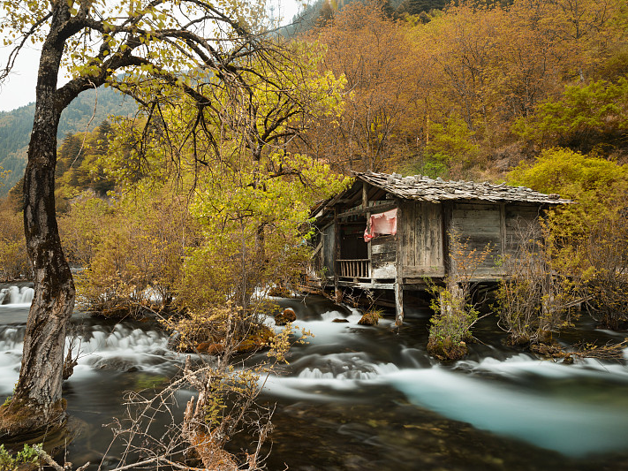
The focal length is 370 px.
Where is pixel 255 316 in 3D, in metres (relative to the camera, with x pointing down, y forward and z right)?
(2.30, 10.52, -1.64)

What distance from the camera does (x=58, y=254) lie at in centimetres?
514

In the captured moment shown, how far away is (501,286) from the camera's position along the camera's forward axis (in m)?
10.9

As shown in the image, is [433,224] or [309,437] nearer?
[309,437]

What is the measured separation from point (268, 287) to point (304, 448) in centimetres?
495

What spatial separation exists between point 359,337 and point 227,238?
557 cm

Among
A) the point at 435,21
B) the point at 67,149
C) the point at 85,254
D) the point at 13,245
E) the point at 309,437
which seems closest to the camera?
the point at 309,437

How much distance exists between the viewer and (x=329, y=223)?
17997mm

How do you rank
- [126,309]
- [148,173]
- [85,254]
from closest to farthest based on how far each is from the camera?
1. [148,173]
2. [126,309]
3. [85,254]

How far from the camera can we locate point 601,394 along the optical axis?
799 centimetres

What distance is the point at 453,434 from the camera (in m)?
6.29

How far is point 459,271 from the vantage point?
1144 centimetres

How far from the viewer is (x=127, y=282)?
12407mm

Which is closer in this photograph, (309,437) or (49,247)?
(49,247)

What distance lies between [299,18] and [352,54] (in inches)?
957

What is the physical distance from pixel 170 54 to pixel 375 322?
11578 mm

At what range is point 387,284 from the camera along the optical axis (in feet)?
44.4

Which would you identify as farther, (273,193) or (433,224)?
(433,224)

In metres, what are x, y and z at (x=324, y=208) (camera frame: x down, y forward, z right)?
(-1.21, 16.98, 0.49)

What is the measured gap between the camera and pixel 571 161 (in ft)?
56.8

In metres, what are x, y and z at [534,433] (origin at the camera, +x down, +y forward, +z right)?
(3.42, 6.42, 3.82)

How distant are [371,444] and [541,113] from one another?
24.7m

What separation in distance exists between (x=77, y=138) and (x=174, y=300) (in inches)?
1714
